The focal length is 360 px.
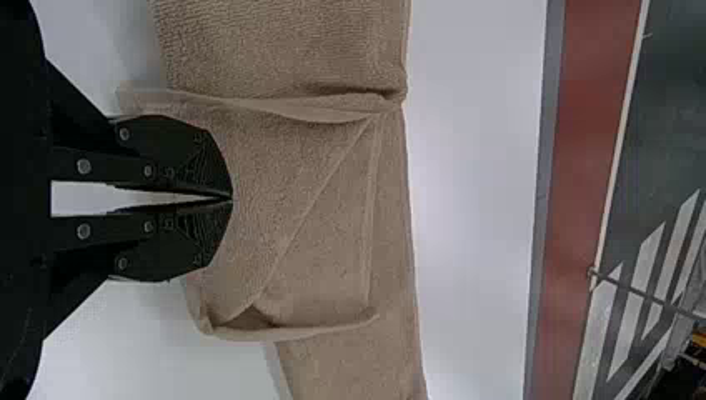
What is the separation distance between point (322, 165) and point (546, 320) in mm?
3138

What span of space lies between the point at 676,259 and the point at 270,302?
605.2 cm

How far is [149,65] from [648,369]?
7.653 meters

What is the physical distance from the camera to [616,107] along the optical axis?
7.808ft

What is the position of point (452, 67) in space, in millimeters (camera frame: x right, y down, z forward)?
(94, -124, 341)

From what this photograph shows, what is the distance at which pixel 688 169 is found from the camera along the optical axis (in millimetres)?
3721

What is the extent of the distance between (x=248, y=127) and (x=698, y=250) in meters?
7.056

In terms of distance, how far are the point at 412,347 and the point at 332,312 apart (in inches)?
5.81

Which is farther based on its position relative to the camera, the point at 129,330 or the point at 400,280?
the point at 400,280

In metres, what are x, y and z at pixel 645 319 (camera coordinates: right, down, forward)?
(3.696, 1.526, 4.516)

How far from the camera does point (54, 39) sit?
181 mm

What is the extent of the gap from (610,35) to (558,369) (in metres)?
2.849

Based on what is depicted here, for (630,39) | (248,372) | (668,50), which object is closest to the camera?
(248,372)

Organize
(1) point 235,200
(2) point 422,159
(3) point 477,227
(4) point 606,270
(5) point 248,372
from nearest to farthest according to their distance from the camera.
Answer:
(1) point 235,200 → (5) point 248,372 → (2) point 422,159 → (3) point 477,227 → (4) point 606,270

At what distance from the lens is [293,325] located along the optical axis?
12.24 inches

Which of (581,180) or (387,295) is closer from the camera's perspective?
(387,295)

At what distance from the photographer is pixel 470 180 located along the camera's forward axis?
1.344 ft

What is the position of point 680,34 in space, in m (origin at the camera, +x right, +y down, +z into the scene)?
(2.367, -1.190, 2.593)

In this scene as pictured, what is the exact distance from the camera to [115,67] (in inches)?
7.82

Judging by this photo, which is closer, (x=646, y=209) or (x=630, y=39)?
(x=630, y=39)

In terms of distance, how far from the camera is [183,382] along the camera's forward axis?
0.284m

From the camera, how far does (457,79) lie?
1.145 feet

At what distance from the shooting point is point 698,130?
3.536 m
